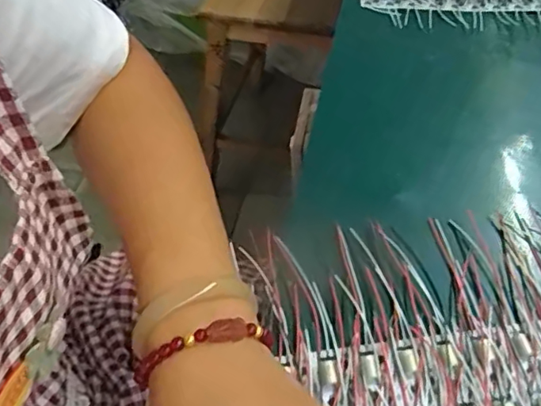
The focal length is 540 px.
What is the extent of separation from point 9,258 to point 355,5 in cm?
42.2

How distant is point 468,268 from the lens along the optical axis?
0.340 metres

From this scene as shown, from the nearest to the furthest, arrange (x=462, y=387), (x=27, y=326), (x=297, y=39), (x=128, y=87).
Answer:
1. (x=27, y=326)
2. (x=462, y=387)
3. (x=128, y=87)
4. (x=297, y=39)

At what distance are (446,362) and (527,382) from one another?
4.5cm

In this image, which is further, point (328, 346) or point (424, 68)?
point (424, 68)

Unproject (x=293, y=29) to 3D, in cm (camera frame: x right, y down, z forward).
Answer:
(3.9, -28.9, 88.4)

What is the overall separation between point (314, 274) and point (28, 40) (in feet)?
0.671

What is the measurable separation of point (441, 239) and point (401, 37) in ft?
0.787

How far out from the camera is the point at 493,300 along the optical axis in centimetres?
32.6

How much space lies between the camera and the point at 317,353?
0.311 m

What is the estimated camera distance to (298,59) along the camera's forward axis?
54.90 inches

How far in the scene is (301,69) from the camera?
4.614 ft

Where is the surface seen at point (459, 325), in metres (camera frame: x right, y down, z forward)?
(0.112, 0.072, 0.315)

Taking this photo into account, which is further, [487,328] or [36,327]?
[487,328]

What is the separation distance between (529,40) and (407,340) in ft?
1.119

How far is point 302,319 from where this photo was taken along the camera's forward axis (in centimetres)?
32.2

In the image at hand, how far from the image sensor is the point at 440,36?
1.623 feet

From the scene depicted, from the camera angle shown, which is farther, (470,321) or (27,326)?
(470,321)

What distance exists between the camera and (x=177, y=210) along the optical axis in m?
0.305

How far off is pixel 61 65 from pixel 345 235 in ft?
0.645

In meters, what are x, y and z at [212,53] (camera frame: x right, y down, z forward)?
(-0.102, -0.268, 0.970)

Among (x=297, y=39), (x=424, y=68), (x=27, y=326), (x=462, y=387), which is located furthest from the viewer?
(x=297, y=39)

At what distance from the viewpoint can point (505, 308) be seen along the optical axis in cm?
32.2
